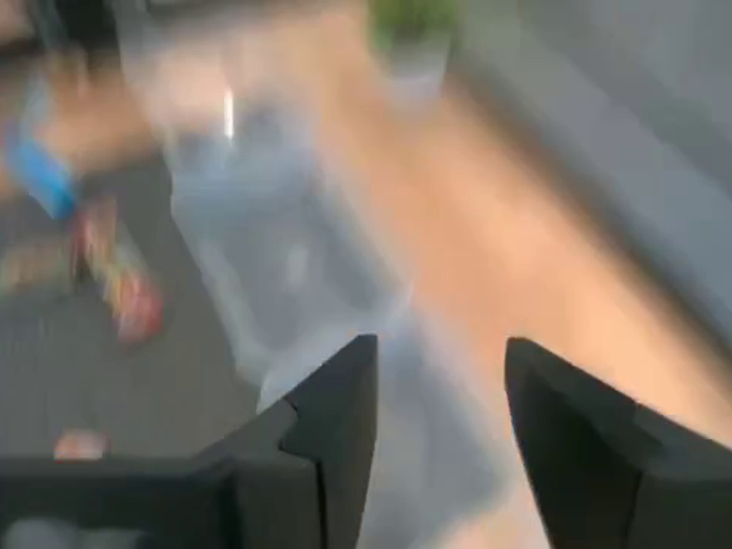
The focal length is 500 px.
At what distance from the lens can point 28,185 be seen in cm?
48.7

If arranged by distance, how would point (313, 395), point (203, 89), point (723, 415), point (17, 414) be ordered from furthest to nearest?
1. point (203, 89)
2. point (17, 414)
3. point (723, 415)
4. point (313, 395)

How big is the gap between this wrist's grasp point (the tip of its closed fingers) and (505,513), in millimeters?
293

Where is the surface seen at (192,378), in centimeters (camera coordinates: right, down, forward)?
(-13.7, 8.3, 40.3)

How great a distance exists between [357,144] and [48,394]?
1.134 ft

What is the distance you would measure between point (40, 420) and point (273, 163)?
0.950ft

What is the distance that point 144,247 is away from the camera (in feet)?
1.499

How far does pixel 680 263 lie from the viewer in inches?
16.91

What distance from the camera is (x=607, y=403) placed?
71mm

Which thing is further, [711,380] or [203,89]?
[203,89]

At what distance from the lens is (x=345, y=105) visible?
1.716 ft

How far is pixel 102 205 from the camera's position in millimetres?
476

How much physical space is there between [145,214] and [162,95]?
0.488ft

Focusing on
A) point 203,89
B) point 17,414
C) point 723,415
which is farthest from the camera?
point 203,89

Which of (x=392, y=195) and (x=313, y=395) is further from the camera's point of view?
(x=392, y=195)

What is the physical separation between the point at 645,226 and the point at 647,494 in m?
0.466

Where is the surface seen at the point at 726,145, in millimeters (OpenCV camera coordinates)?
(417, -149, 547)

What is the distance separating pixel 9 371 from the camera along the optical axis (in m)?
0.412

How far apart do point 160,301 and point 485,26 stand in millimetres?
475

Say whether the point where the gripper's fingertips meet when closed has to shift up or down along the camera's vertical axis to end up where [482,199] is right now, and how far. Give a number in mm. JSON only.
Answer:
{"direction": "up", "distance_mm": 91}

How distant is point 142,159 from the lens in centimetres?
50.1

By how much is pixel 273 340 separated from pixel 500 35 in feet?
1.452

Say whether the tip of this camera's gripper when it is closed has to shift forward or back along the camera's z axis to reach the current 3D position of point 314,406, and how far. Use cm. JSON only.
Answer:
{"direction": "back", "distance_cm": 3.7}

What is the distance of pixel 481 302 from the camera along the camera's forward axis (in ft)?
1.374

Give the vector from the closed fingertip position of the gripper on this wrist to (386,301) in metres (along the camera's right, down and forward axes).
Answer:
(0.002, 0.004, 0.316)

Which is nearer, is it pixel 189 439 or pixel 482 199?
pixel 189 439

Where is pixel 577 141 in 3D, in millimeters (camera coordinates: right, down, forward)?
(220, -139, 503)
